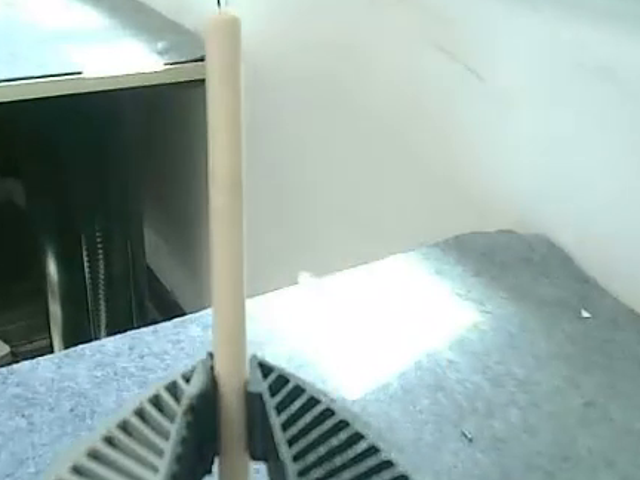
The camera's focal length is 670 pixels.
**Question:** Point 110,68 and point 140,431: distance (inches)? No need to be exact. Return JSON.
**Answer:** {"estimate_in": 40}

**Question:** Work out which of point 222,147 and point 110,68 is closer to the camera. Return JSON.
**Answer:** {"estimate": "point 222,147"}

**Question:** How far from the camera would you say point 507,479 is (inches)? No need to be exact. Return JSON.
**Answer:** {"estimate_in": 15}

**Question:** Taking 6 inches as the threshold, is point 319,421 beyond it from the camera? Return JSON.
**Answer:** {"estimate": false}

